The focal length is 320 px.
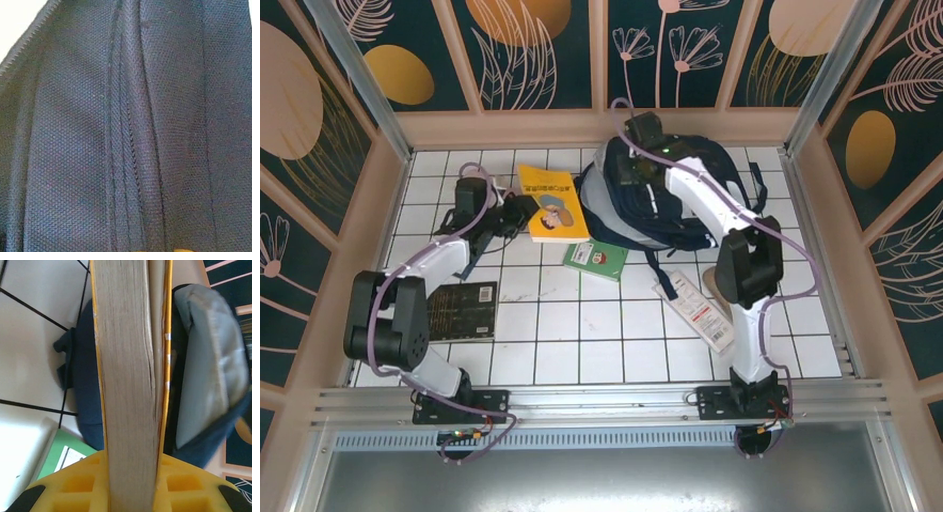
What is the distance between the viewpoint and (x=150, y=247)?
0.269ft

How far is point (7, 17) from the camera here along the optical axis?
0.348 meters

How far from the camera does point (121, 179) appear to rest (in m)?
0.107

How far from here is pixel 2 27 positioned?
0.346 m

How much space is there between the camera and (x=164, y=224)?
3.34 inches
